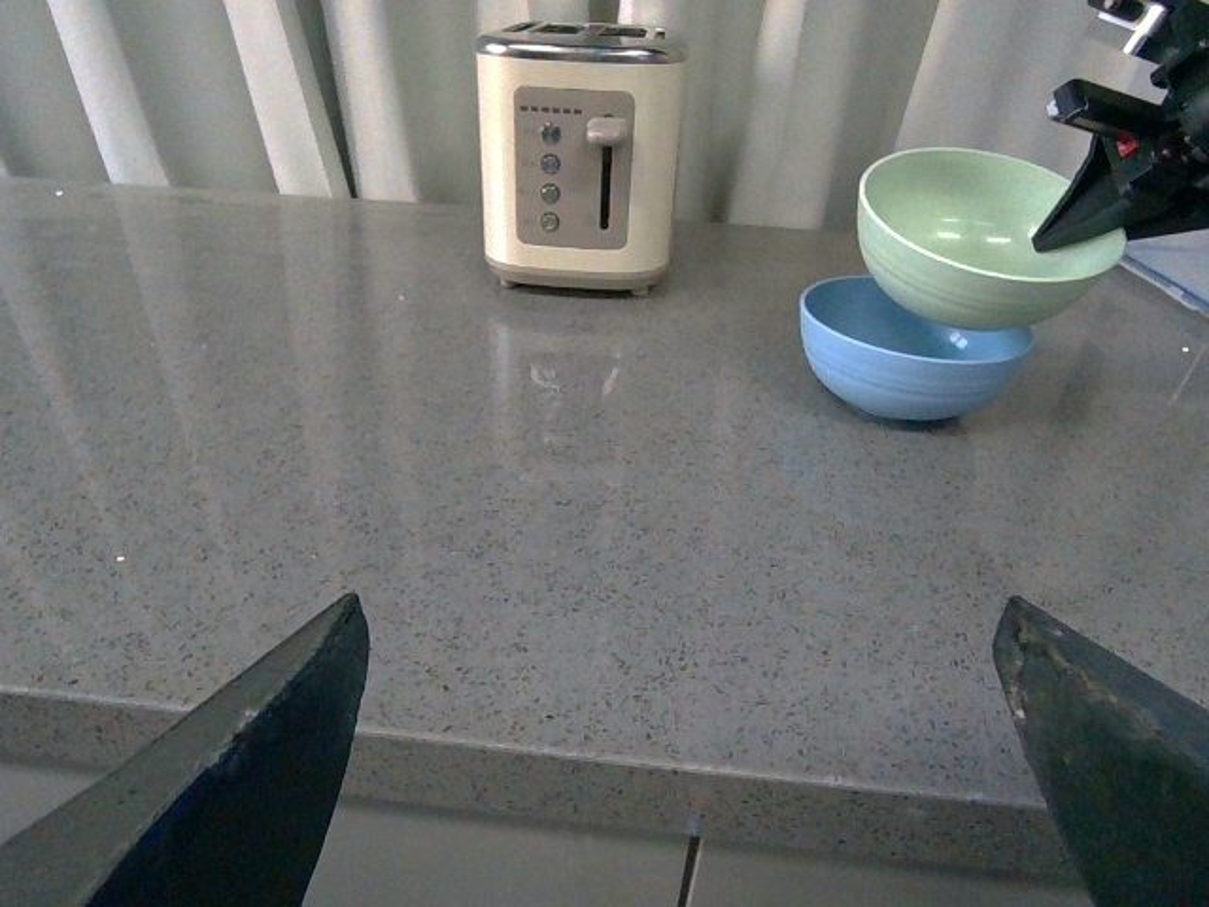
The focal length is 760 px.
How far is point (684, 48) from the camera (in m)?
0.541
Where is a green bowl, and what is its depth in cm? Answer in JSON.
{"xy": [951, 218], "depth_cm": 47.6}
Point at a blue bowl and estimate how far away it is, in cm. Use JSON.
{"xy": [888, 359], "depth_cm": 40.1}
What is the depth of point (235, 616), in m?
0.299
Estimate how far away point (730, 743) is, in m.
0.259
